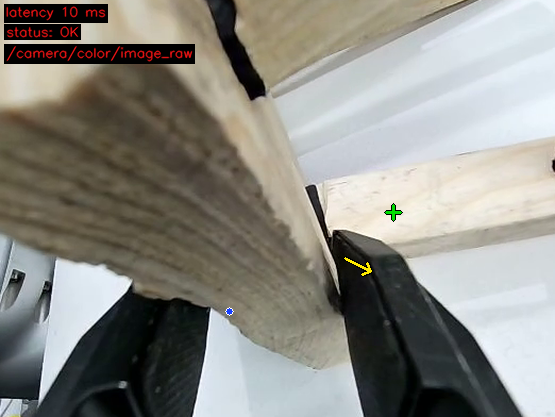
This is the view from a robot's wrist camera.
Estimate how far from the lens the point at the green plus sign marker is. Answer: 13.6 cm
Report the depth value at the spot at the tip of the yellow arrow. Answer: 6.7 cm
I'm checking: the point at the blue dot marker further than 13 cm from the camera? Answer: no
